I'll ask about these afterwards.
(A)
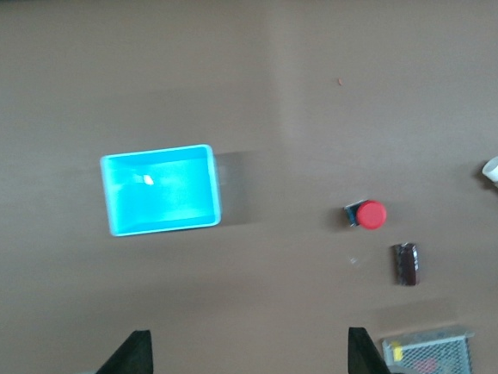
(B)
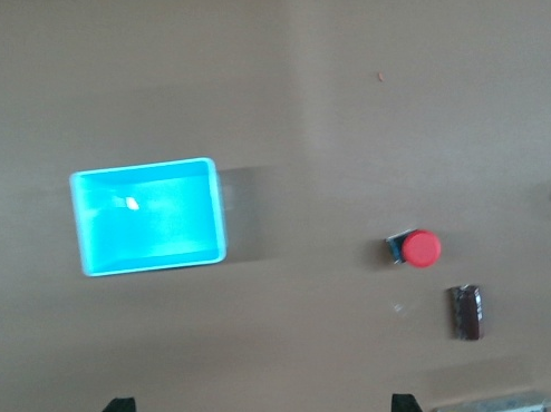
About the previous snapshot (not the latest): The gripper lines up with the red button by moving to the right.
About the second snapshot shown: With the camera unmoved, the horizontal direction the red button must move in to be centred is left.
